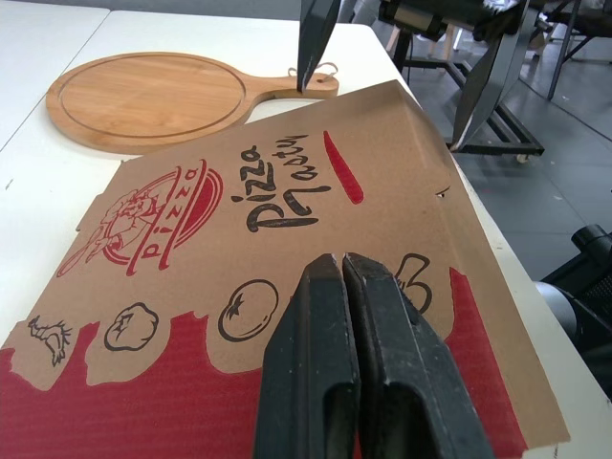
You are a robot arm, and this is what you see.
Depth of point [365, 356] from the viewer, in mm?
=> 64 mm
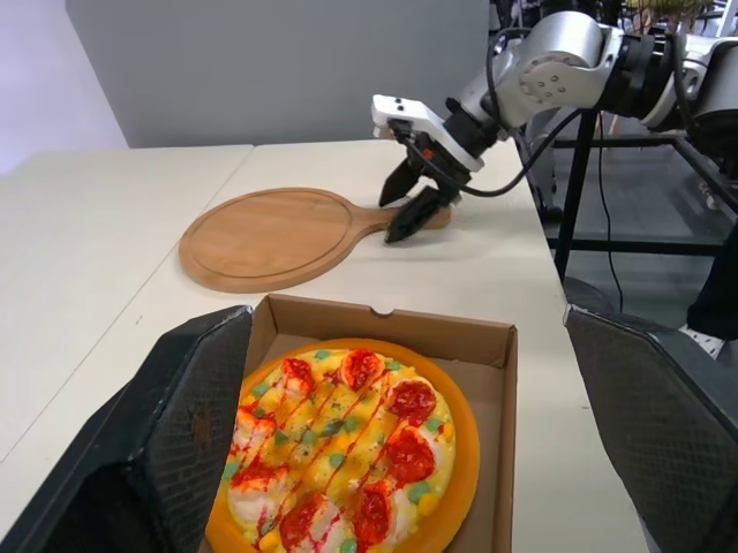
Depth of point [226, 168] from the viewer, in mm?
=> 667 mm
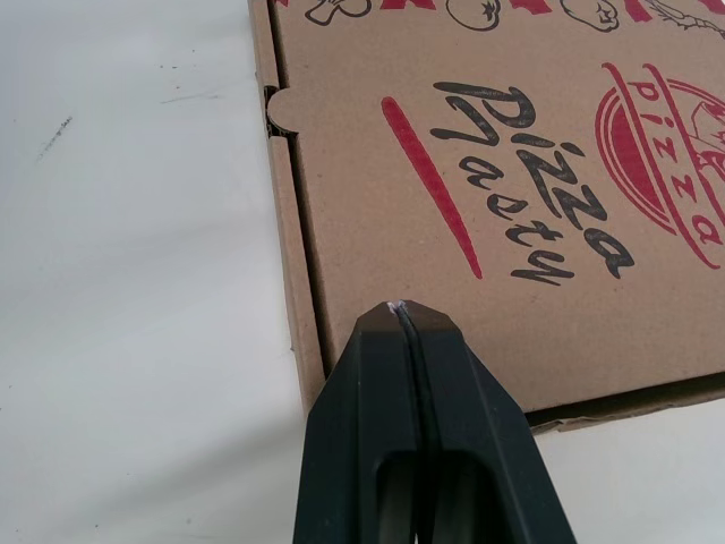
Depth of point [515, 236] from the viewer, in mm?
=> 115 mm
